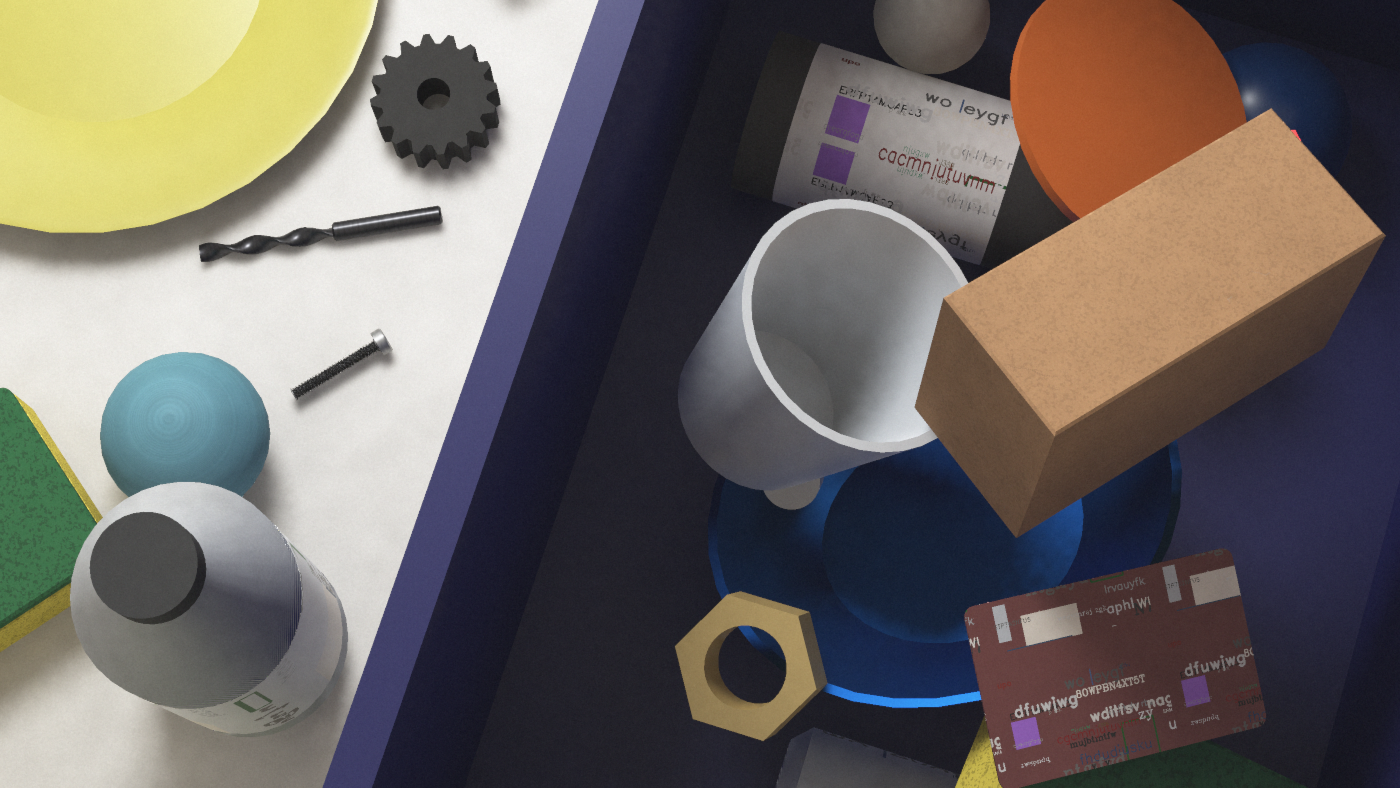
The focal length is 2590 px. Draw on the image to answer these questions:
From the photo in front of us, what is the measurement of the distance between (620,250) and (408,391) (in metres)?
0.115

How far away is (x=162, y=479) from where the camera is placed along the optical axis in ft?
2.808

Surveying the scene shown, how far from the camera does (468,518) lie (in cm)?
68.7

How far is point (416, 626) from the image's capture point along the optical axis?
67.5 centimetres

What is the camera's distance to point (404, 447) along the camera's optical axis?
909 millimetres

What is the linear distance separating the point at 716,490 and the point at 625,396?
8.3 cm

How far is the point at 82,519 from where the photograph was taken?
2.850 feet

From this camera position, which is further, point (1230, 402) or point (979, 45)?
point (979, 45)

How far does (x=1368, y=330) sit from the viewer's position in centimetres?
91.5

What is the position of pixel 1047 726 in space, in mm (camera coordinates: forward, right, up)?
(752, 101, -97)

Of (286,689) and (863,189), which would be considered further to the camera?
(863,189)

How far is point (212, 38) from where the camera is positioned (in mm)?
936

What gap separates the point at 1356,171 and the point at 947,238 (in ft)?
0.523

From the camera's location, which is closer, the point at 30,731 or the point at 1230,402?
the point at 1230,402

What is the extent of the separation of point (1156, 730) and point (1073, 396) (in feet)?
0.418

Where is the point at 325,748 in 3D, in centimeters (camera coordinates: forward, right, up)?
(88.6, -12.8, -12.1)

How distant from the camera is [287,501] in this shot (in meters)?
0.905
